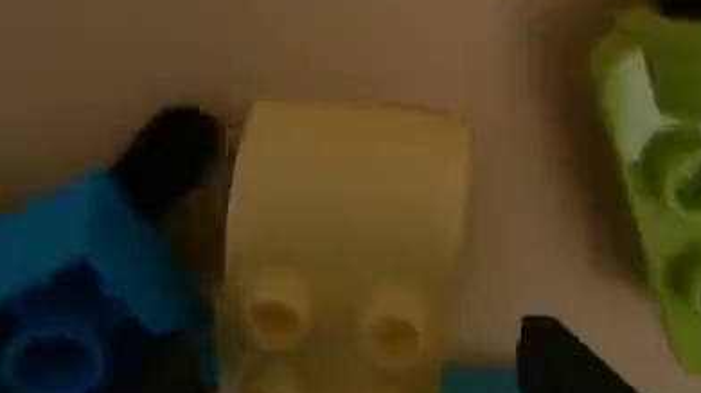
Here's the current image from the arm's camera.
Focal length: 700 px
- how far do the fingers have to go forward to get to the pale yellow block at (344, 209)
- 0.7cm
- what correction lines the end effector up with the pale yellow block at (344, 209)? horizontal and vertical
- left: 0.2cm, up: 2.0cm
